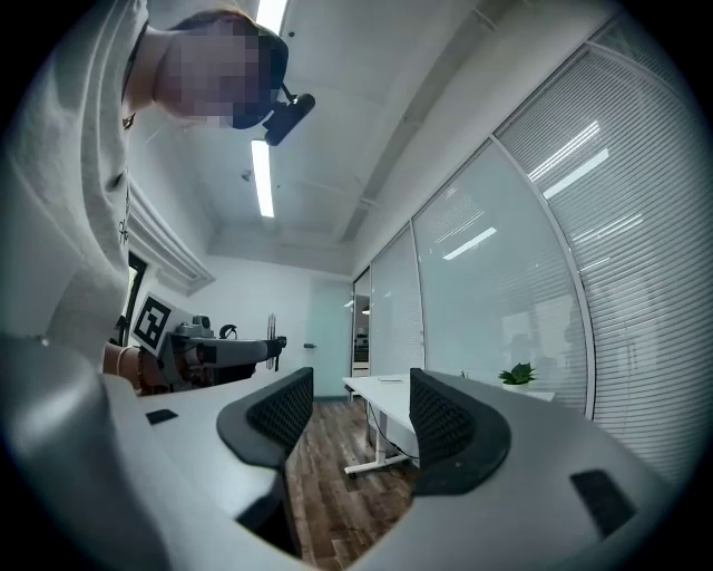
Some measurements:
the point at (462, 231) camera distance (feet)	3.5
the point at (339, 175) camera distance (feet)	7.7
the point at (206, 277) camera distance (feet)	8.3
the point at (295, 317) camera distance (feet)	9.7
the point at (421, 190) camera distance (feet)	5.1
